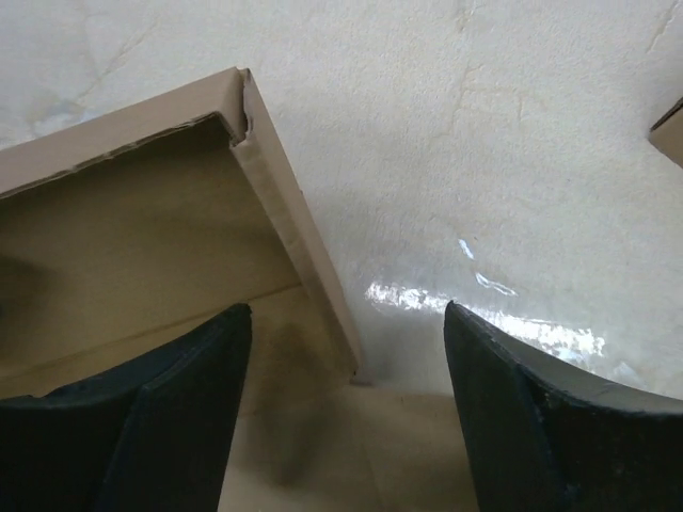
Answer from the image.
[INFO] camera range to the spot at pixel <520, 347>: 10.1 cm
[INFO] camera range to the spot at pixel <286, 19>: 20.9 cm
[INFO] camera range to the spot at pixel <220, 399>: 11.5 cm
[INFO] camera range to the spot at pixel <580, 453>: 6.2 cm
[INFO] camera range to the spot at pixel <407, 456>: 16.7 cm
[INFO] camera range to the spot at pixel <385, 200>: 18.6 cm
